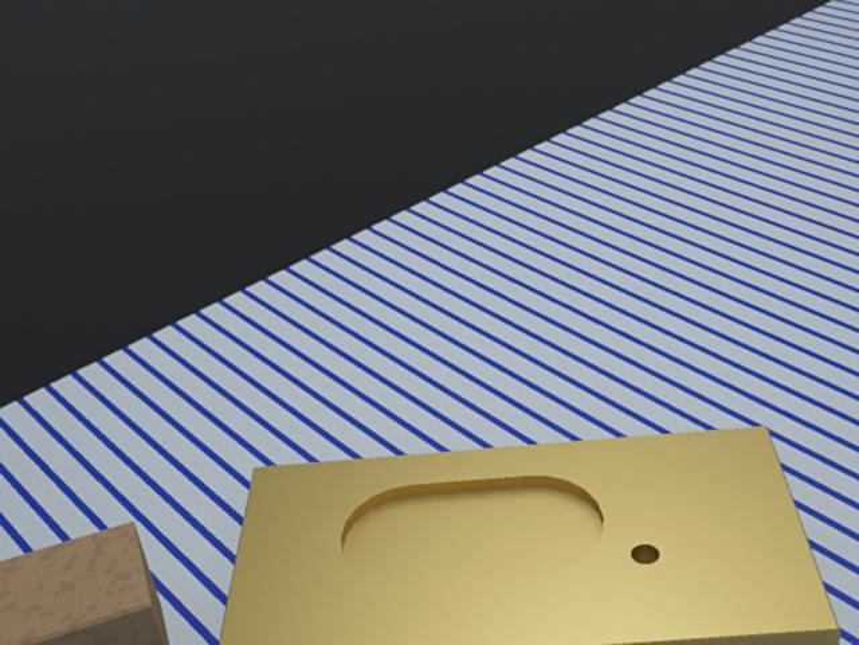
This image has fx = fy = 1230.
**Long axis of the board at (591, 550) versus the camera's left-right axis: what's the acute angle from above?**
1°

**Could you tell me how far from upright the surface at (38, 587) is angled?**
90°

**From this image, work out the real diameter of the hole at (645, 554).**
0.7cm

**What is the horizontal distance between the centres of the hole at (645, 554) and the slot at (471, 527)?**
4.4cm

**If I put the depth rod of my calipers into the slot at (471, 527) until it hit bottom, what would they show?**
0.4cm

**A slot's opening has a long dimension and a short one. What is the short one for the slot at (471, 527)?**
3.7cm

